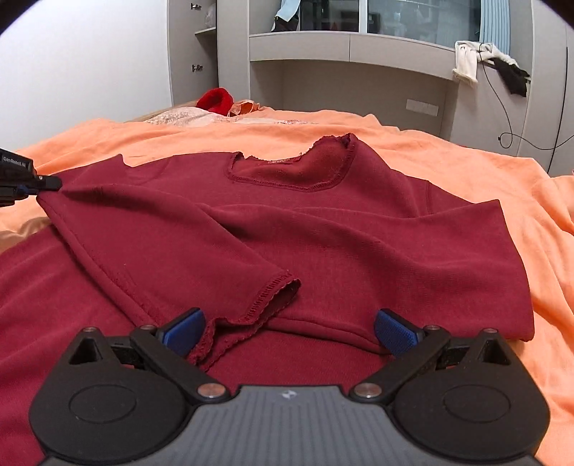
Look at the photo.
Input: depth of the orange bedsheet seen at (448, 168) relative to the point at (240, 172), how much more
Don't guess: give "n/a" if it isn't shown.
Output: 53 mm farther.
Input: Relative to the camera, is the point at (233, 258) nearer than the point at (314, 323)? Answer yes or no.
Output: no
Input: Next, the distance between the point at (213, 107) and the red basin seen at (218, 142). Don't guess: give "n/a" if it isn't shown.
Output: n/a
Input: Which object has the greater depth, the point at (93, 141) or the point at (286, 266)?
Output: The point at (93, 141) is the more distant one.
